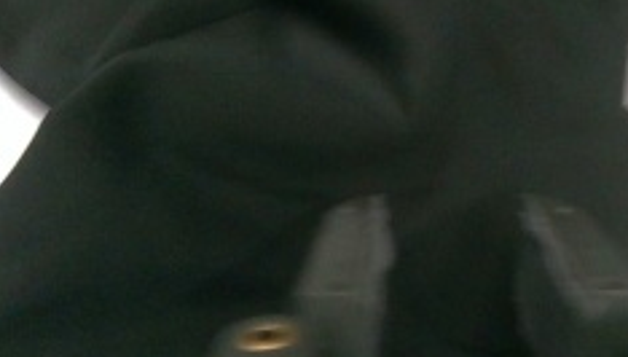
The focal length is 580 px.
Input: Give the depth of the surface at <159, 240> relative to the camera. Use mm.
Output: 106 millimeters
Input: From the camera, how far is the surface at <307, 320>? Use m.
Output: 0.073 meters
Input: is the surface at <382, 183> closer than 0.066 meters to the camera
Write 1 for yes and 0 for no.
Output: 0
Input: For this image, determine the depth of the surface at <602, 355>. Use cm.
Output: 6.6 centimeters
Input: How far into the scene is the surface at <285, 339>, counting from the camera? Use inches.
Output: 2.7 inches
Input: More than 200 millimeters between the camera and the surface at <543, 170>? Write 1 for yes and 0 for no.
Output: 0
